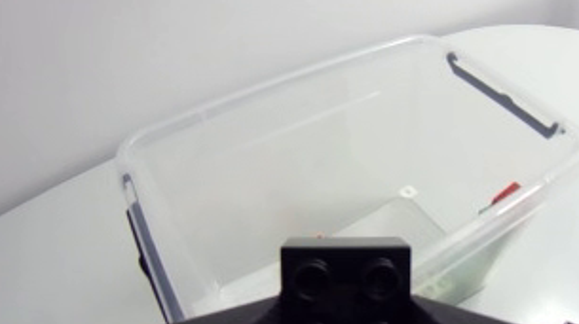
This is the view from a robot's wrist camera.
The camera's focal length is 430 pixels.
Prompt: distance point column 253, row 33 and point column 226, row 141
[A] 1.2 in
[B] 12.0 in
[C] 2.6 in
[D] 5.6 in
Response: B

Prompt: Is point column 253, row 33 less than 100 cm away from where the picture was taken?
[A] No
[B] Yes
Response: B

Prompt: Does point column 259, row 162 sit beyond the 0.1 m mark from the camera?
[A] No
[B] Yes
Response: B

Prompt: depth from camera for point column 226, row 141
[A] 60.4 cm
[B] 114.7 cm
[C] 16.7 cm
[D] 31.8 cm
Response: D

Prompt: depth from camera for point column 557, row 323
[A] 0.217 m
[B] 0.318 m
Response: B

